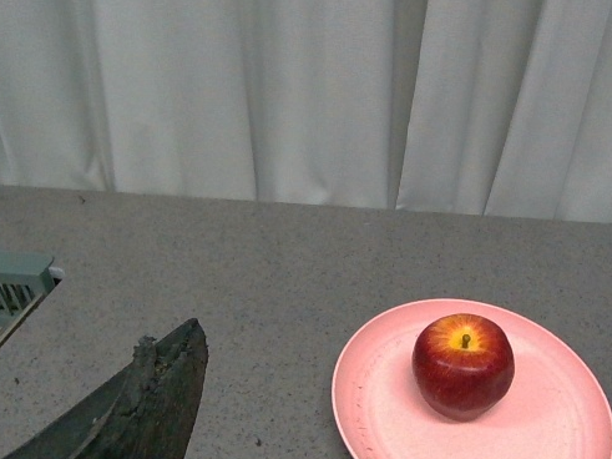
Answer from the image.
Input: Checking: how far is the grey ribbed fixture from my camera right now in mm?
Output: The distance between the lens and the grey ribbed fixture is 556 mm.
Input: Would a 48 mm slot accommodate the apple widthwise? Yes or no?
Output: No
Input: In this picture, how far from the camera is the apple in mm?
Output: The apple is at a depth of 370 mm.
